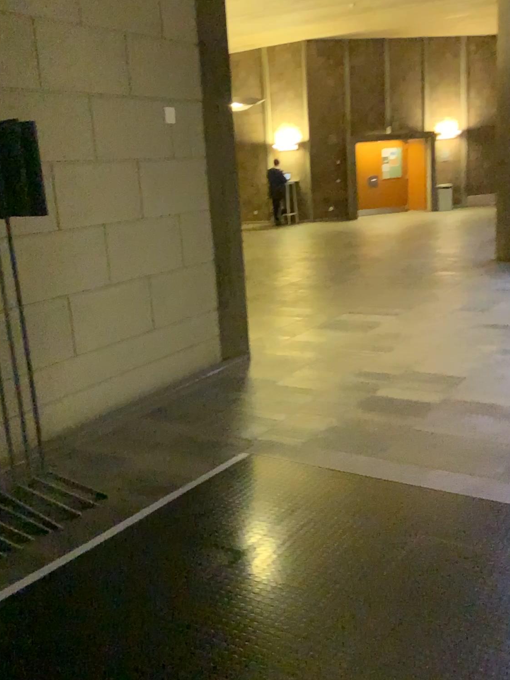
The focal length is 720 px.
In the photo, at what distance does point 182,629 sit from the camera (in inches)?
92.1

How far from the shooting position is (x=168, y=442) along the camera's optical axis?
4215 millimetres

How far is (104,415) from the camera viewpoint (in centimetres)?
472

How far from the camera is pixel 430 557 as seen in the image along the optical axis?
274 cm

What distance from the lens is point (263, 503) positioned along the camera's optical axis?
3.28m

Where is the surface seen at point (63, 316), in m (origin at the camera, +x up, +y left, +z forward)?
(0.14, 1.18, 4.42)

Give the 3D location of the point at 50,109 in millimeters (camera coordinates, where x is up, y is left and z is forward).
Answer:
(1361, 1211, 4199)

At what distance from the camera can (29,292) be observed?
4165 millimetres

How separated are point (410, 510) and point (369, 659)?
107 centimetres

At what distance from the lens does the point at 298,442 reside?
13.4 feet

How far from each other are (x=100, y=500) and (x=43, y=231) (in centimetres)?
167

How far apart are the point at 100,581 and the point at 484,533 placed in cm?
151

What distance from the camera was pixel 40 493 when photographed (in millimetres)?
3545

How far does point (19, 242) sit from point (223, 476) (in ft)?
5.72

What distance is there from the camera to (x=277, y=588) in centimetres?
256

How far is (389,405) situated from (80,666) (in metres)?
2.85

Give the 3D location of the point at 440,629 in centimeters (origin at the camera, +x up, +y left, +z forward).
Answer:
(-91, -58, 230)

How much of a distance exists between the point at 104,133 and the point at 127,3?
917 millimetres
